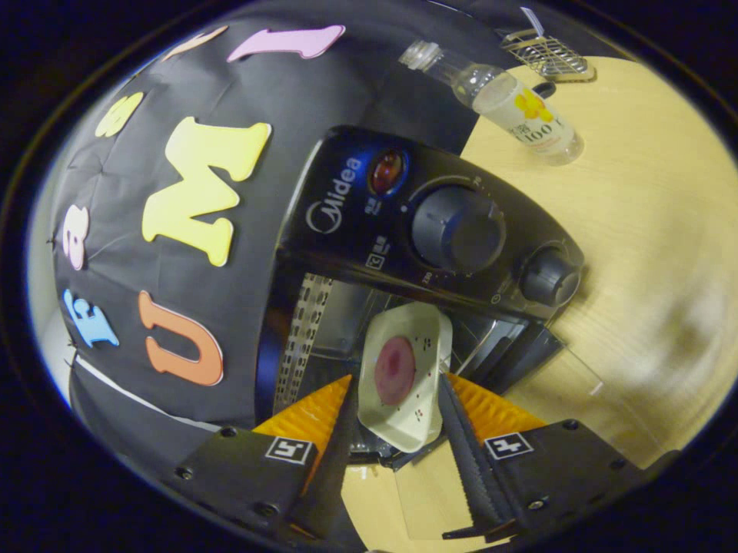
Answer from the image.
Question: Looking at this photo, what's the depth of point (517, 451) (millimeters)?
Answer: 50

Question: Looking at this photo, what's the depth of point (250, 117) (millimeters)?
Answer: 339

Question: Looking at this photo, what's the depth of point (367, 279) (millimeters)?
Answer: 93

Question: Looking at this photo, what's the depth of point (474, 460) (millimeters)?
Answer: 56

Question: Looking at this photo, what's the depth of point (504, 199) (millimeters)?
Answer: 90

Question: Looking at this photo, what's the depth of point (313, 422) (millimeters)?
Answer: 90

